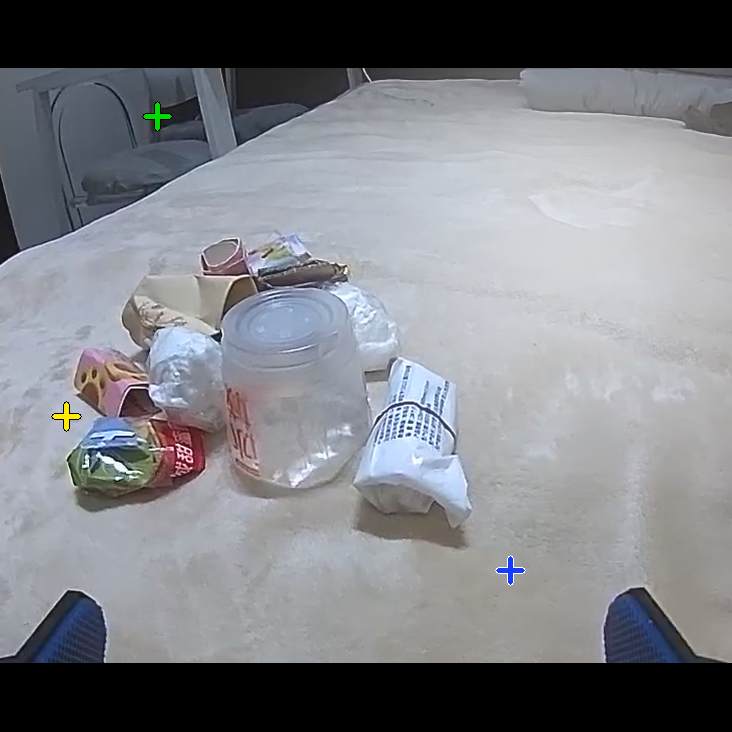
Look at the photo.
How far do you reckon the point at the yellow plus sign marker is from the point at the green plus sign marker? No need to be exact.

74 in

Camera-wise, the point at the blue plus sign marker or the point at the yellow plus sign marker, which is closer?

The point at the blue plus sign marker

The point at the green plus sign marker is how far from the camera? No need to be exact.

75 in

